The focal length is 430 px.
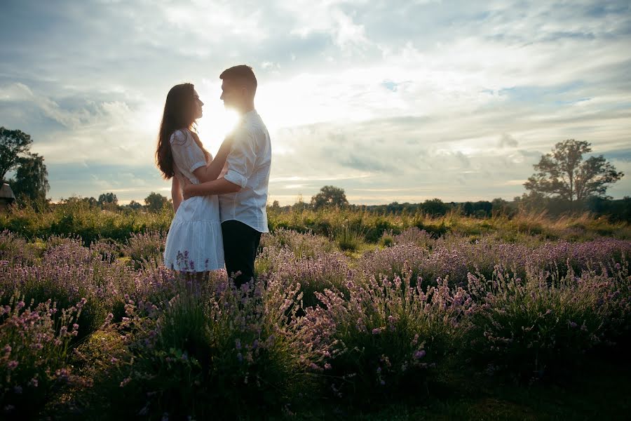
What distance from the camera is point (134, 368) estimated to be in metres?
2.65

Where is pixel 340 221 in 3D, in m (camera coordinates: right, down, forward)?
(0.77, 0.34, 13.41)

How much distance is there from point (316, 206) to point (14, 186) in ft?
149

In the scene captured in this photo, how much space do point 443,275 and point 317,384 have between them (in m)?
2.90

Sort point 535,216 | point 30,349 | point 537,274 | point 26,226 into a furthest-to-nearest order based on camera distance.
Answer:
point 535,216 → point 26,226 → point 537,274 → point 30,349

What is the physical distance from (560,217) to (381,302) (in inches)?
759

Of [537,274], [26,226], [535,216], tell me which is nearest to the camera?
[537,274]

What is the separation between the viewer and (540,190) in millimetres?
40375

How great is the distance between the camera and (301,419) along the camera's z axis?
8.97 ft

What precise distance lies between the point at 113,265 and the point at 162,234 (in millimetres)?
5513

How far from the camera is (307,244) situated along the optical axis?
8.33m

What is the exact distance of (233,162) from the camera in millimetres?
3053

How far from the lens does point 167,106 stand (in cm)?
339

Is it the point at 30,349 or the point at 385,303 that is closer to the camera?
the point at 30,349

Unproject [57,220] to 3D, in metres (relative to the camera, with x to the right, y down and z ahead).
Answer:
(-6.93, 0.27, 11.58)

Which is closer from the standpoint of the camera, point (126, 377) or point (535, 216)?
point (126, 377)

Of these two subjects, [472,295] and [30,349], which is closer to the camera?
[30,349]

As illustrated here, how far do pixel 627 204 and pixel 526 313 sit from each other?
3534 centimetres

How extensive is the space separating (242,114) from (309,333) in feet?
5.53

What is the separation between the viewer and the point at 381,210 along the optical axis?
1639 cm

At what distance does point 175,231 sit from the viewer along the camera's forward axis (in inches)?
128

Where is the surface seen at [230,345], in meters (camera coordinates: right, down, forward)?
(-0.54, 0.85, 2.73)

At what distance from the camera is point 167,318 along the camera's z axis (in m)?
2.82
